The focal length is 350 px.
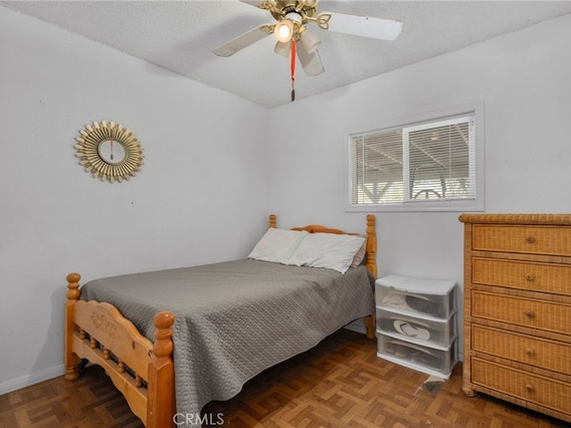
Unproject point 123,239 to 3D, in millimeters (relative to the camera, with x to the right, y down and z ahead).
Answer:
(-1228, 195, 2663)

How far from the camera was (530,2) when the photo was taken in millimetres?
2033

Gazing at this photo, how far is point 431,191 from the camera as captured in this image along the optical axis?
8.93ft

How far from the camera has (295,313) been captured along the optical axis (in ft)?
7.08

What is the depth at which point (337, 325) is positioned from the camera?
8.15 feet

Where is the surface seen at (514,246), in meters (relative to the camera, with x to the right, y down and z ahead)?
(1.27, 0.18, 1.88)

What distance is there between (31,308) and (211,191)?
5.24 feet

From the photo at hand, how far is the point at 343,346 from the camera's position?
2796 mm

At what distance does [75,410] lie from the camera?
1978mm

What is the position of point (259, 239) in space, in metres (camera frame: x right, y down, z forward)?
(-0.27, 0.28, 3.73)

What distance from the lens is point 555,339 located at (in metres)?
1.76

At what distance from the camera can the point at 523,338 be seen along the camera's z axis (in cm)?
185

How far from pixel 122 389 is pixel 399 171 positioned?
97.4 inches

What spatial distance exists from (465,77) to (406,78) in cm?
46

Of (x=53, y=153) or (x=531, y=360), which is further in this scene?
(x=53, y=153)

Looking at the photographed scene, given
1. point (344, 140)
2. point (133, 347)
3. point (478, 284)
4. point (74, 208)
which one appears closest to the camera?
point (133, 347)

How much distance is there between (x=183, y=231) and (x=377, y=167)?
1804 millimetres

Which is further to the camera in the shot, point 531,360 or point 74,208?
point 74,208

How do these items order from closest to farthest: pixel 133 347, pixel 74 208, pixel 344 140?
pixel 133 347 < pixel 74 208 < pixel 344 140

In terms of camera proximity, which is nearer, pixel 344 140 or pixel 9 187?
pixel 9 187

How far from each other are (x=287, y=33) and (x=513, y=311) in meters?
1.94

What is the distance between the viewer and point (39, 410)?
6.53 ft

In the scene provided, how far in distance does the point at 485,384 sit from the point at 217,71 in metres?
2.98
